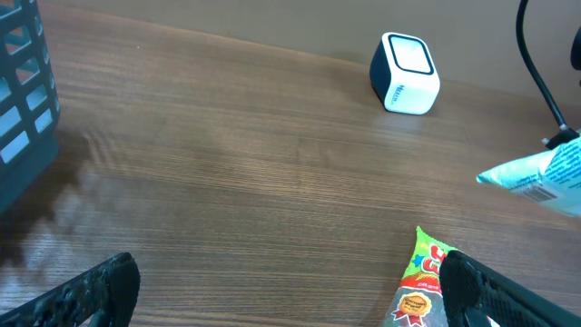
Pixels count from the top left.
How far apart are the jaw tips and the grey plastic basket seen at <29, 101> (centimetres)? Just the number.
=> 24.2
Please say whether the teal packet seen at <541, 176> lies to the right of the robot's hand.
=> Yes.
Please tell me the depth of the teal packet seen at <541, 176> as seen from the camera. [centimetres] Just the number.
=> 17.6
